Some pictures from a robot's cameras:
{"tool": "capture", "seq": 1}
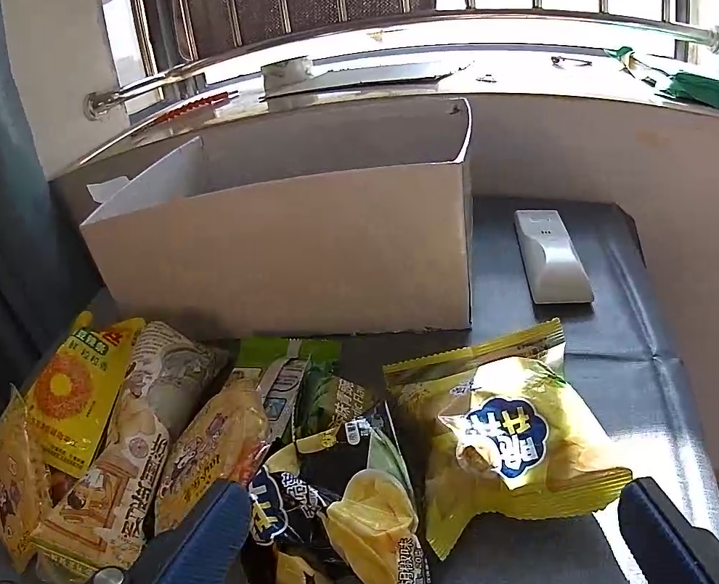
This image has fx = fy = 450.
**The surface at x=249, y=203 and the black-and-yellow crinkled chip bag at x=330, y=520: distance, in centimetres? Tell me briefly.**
Around 19.1 cm.

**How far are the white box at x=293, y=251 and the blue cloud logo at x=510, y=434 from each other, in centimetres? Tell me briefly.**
About 17.3 cm, straight-line.

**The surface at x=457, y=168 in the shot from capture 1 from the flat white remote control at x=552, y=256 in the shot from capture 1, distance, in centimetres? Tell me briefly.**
About 12.5 cm apart.

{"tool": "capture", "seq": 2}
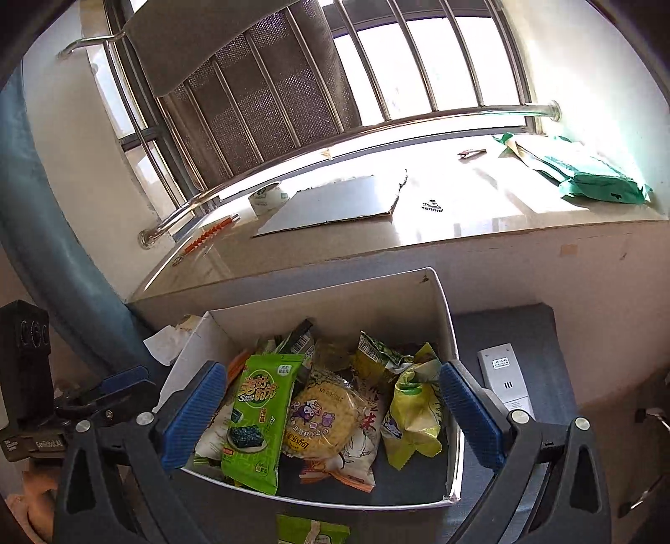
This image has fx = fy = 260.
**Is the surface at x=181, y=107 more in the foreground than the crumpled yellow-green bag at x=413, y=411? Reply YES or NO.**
NO

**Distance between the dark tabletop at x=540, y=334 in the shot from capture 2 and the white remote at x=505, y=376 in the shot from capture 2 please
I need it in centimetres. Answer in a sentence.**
My estimate is 9.4 cm.

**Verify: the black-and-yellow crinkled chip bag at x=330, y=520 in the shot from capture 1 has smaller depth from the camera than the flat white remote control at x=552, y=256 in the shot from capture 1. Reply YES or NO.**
YES

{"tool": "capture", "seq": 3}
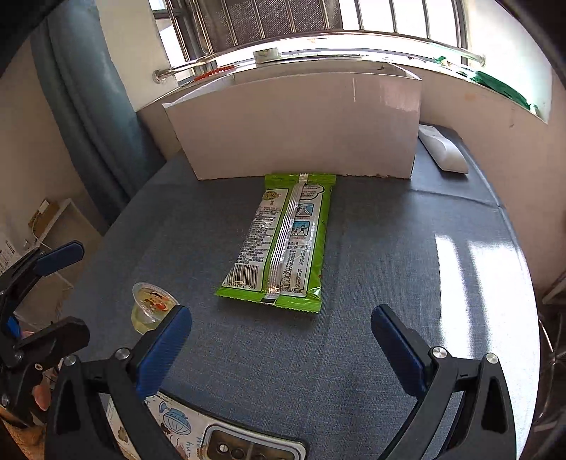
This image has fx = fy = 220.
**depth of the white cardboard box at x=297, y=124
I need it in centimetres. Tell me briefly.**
Roughly 19.9 cm.

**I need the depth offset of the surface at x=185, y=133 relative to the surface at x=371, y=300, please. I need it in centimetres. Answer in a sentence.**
Depth difference is 8.5 cm.

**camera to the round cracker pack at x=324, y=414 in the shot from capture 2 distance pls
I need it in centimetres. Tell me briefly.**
Looks like 21.9 cm.

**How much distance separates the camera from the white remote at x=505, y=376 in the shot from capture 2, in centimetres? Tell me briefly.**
Close to 21.7 cm.

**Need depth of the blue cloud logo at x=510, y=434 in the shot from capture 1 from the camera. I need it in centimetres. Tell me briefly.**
Maybe 18.4 cm.

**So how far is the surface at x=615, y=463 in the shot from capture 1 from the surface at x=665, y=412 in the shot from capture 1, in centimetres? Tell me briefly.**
8.1 cm or so.

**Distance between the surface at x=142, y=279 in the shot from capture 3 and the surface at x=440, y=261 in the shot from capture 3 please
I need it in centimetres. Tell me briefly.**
28.9 cm

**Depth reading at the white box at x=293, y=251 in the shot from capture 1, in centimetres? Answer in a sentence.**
I'd say 28.4 cm.

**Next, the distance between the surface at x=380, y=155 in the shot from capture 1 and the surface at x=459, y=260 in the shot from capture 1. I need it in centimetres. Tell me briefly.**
About 21.2 cm apart.

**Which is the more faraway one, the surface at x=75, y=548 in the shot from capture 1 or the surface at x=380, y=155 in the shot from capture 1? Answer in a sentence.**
The more distant is the surface at x=380, y=155 in the shot from capture 1.

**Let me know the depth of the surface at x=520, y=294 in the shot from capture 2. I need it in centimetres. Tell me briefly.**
27.7 cm or so.

